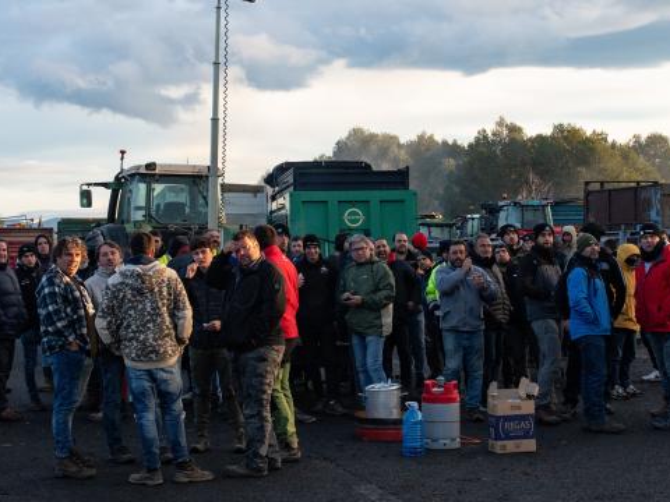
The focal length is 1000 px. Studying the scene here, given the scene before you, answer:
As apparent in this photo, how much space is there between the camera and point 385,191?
18.5 meters

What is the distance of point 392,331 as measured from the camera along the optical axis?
12176mm

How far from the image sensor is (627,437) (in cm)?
973

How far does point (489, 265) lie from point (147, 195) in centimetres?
1007

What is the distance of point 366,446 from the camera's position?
9519 mm

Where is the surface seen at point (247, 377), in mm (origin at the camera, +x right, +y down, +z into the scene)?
(-709, 1027, 8187)

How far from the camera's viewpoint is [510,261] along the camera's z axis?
38.9 ft

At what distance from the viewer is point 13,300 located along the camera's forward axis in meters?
11.5

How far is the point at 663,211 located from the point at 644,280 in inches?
930

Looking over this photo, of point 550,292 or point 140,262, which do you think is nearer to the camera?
point 140,262

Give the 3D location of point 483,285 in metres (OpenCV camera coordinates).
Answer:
(1.58, 0.36, 10.64)

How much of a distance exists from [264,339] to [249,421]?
0.68m

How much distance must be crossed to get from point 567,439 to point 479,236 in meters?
2.55

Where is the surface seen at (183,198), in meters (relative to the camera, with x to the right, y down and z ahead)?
(-2.98, -1.03, 19.86)

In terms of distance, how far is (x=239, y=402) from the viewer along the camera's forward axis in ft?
29.5

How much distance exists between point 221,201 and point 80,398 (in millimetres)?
11219

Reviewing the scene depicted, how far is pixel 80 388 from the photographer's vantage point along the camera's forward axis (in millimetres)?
8441

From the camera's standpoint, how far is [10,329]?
11.3 meters

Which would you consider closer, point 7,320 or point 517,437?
point 517,437

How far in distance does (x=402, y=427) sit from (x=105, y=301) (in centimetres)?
309

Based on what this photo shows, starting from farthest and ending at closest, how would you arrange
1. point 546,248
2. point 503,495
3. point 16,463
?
point 546,248 > point 16,463 > point 503,495

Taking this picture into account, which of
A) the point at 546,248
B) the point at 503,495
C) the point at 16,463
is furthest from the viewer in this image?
the point at 546,248
